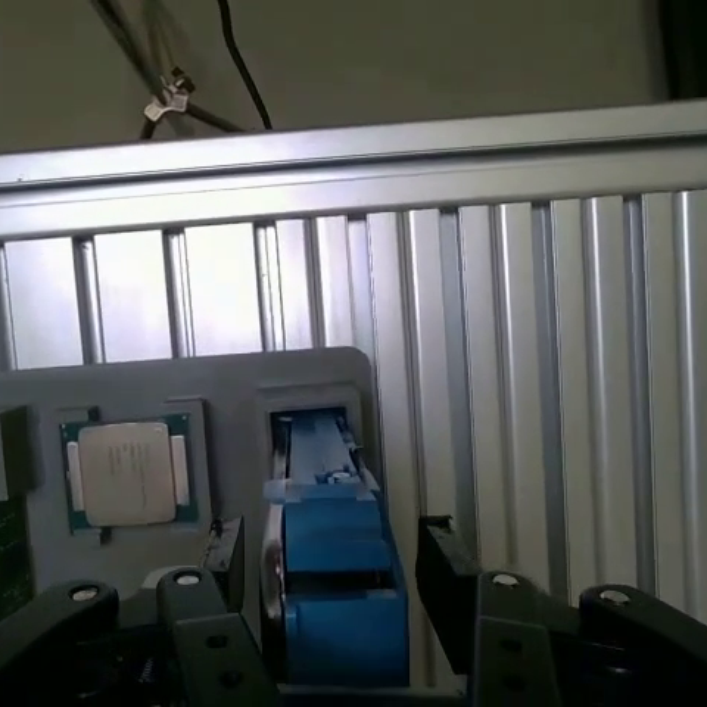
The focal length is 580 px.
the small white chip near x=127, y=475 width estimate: 36 millimetres
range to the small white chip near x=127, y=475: 233 millimetres
